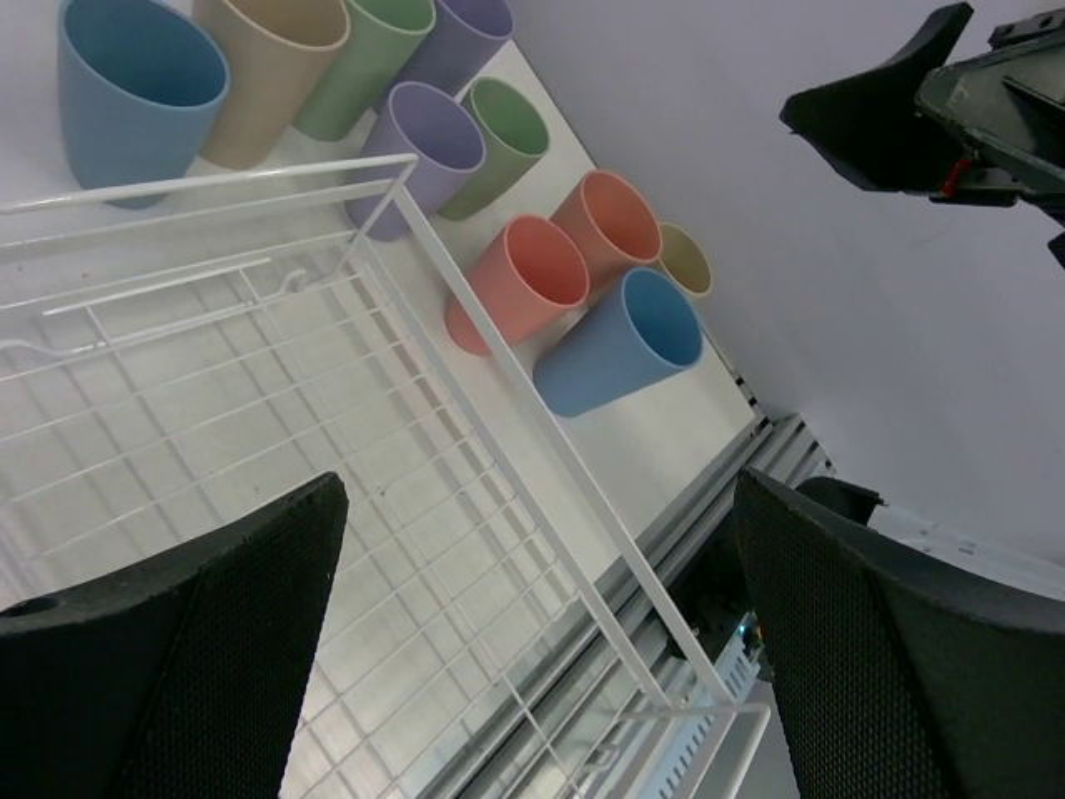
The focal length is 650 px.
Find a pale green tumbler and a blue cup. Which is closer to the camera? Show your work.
Pale green tumbler: at (511, 124), depth: about 56.0 cm
Blue cup: at (601, 362), depth: about 49.8 cm
Compare the depths: 49.8 < 56.0
Closer: blue cup
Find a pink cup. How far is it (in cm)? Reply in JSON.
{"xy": [549, 273], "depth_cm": 51.6}
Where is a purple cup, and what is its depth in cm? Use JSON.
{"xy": [420, 120], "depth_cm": 49.1}
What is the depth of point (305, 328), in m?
0.449
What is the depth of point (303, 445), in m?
0.414
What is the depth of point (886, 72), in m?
0.334
